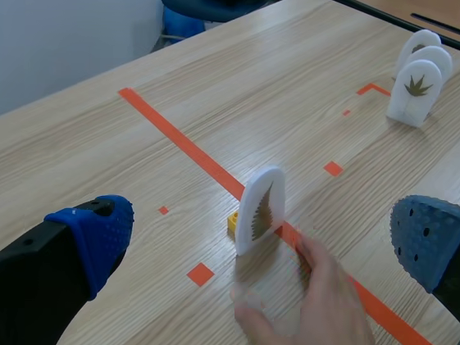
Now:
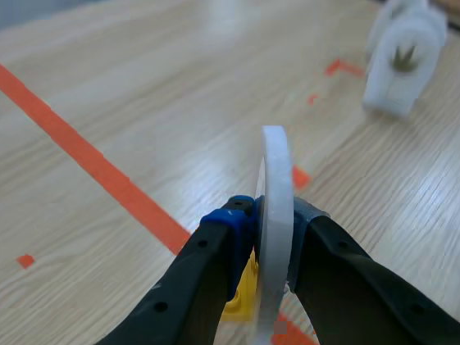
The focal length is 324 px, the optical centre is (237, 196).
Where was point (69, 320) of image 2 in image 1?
[192, 243]
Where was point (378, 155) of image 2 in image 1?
[394, 154]
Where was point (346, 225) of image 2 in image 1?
[366, 200]
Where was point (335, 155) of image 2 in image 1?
[362, 153]
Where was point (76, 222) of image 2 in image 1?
[190, 190]
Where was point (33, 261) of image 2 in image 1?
[167, 211]
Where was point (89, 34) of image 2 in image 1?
[184, 65]
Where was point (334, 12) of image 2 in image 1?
[370, 43]
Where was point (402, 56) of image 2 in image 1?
[415, 83]
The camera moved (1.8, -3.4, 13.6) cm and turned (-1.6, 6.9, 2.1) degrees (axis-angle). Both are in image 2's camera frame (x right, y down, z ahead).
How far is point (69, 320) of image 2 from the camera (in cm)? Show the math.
Match in image 1: (192, 243)
Lens distortion: small
Without the rotation = (192, 243) rotated by (1.6, -6.9, -2.1) degrees = (153, 237)
Shift in x = 153 - 69 = 84 px
Pixels from centre = 153 - 237 = -84 px
Depth = (focal length * move right - pixels from centre * move ahead) / shift = (324 * 1.8 - (-84) * 13.6) / 84 = (583.2 - (-1142.4)) / 84 = 1725.6 / 84 = 20.5 cm
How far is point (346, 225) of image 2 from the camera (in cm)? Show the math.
Match in image 1: (366, 200)
Lens distortion: small
Without the rotation = (366, 200) rotated by (1.6, -6.9, -2.1) degrees = (323, 187)
Shift in y = 187 - 225 = -38 px
Pixels from centre = 187 - 196 = -9 px
Depth = (focal length * move down - pixels from centre * move ahead) / shift = (324 * (-3.4) - (-9) * 13.6) / (-38) = (-1101.6 - (-122.4)) / (-38) = -979.2 / (-38) = 25.8 cm
